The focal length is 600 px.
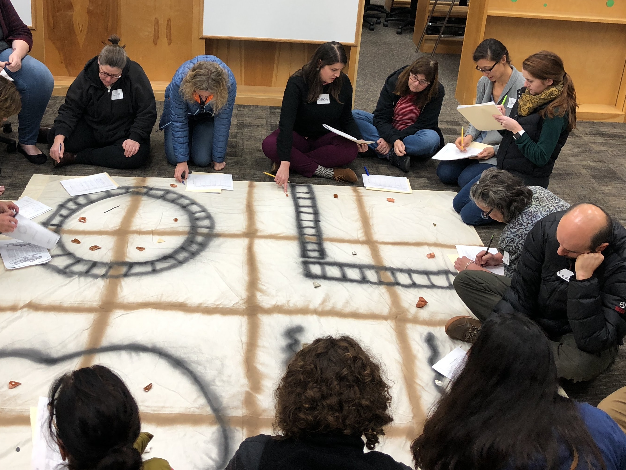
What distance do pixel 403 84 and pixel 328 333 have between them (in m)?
2.01

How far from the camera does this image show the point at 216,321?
2.46 meters

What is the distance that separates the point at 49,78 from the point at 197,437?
270cm

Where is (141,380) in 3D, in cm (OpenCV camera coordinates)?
(-62, 52, 215)

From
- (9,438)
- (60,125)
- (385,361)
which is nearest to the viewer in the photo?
(9,438)

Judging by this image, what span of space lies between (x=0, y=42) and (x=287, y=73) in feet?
7.16

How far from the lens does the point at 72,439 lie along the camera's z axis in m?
1.19

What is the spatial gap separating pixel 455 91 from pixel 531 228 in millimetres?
3206

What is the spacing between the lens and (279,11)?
4.48 m

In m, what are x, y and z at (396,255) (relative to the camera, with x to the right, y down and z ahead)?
(0.42, 0.11, 3.04)

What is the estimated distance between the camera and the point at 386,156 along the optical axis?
13.4 feet

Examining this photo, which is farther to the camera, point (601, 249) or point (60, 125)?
point (60, 125)

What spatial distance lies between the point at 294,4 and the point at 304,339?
2976 millimetres

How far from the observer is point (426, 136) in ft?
13.0

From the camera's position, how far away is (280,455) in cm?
124

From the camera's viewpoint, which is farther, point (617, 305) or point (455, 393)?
point (617, 305)

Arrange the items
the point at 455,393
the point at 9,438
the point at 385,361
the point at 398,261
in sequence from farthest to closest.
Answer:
the point at 398,261
the point at 385,361
the point at 9,438
the point at 455,393

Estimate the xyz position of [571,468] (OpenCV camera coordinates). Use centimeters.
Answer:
(53, 48, 122)

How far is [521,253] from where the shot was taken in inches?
98.6

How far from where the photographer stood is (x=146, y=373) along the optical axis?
2.18 meters

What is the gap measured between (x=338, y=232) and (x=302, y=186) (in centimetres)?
58

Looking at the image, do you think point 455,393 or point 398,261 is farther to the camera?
point 398,261

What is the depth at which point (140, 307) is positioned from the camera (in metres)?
2.50
